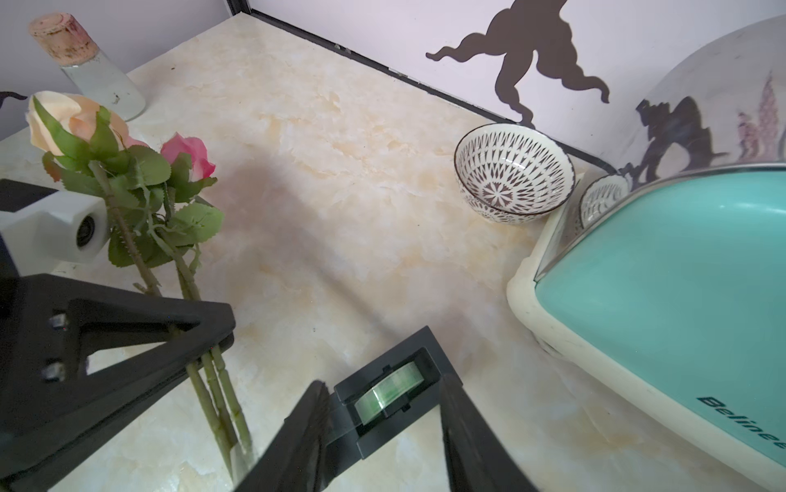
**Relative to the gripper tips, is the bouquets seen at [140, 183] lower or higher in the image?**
In the image, the bouquets seen at [140, 183] appears higher than the gripper tips.

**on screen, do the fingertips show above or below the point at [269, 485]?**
The fingertips appear above the point at [269, 485] in the picture.

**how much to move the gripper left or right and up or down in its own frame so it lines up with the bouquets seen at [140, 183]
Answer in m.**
The gripper should go 0.180 metres left and 0.030 metres up.

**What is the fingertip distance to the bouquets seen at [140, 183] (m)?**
roughly 0.226 metres

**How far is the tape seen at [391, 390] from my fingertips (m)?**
Distance is 0.087 metres.

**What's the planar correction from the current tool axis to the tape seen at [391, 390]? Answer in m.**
The sideways and vertical offset from the gripper's axis to the tape seen at [391, 390] is 0.005 metres right and 0.070 metres down.

